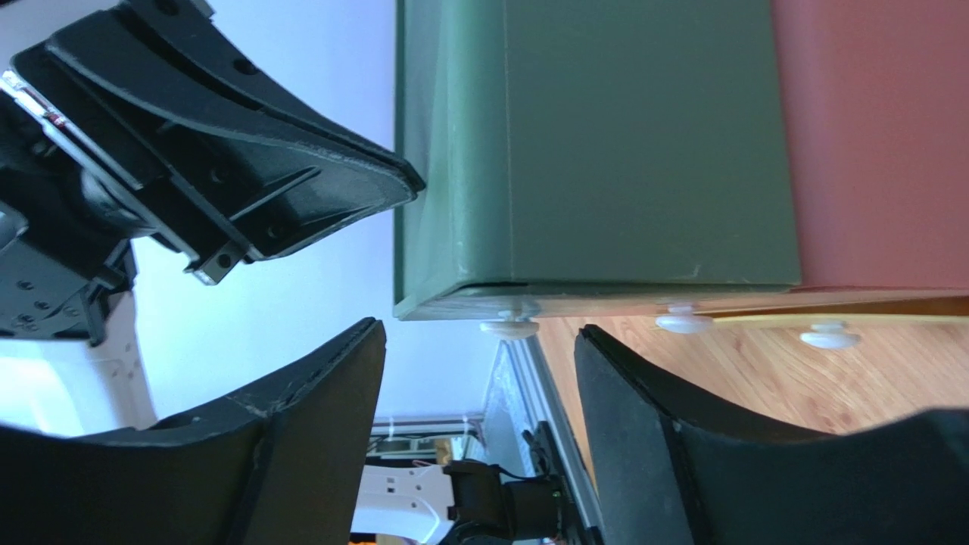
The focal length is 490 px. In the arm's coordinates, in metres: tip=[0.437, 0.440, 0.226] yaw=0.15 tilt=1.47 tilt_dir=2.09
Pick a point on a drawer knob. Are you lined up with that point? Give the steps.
Drawer knob: at (698, 322)
Where the gripper would land if lowered vertically: (958, 349)
Offset right in the picture ≈ -0.015 m
Offset up in the picture ≈ 0.008 m
Picture right, in the arm's axes = (cos(yaw), sin(yaw)) = (cos(0.15), sin(0.15)) = (0.989, 0.149)
Picture up, in the arm's axes = (-sin(yaw), cos(yaw)) = (-0.149, 0.989)
Move = offset right × picture right + offset up × picture up = -0.015 × (0.989, 0.149) + 0.008 × (-0.149, 0.989) = (-0.016, 0.006) m
Goal = tip + move = (0.437, 0.440) + (-0.016, 0.006) = (0.421, 0.446) m
Length of the move = √((-0.016)² + 0.006²) = 0.017 m
Lined up (within 0.02 m)? 0.017 < 0.02, so yes
